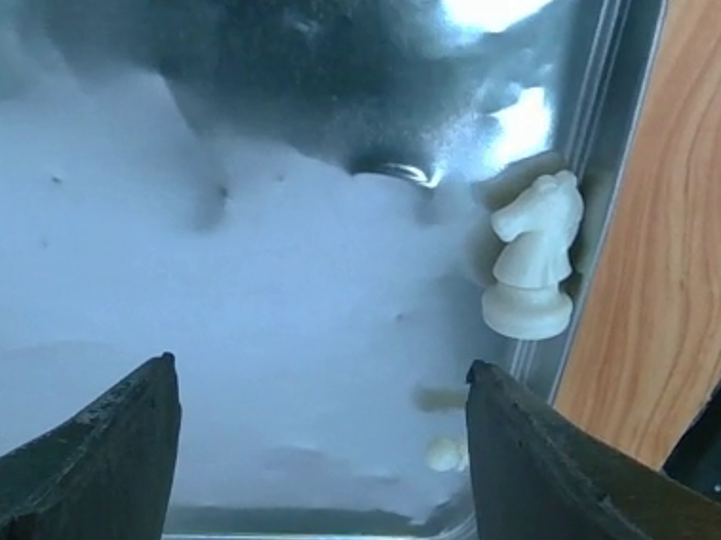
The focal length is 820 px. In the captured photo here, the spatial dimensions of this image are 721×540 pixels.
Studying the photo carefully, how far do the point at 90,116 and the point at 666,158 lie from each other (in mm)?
109

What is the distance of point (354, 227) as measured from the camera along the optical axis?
0.17 metres

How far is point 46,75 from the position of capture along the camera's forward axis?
0.14m

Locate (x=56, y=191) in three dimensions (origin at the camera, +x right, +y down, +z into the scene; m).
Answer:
(-0.059, -0.015, 0.157)

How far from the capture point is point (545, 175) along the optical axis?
159mm

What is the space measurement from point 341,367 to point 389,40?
0.08 metres

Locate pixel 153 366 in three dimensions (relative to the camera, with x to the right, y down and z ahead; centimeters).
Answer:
(-3.4, 1.6, 13.5)

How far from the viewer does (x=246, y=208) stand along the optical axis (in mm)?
162

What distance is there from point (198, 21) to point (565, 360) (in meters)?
0.11

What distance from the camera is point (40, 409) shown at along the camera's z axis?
194 millimetres

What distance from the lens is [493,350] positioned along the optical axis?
0.619ft

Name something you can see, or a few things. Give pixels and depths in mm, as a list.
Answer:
- cream knight [533, 255]: 161 mm
- silver tray [624, 23]: 142 mm

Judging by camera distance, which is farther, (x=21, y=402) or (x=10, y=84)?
(x=21, y=402)

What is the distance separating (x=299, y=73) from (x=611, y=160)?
0.198ft

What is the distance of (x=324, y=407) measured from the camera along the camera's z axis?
198 mm

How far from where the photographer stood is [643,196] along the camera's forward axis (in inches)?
6.54

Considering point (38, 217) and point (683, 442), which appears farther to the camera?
point (683, 442)

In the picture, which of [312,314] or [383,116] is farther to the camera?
[312,314]
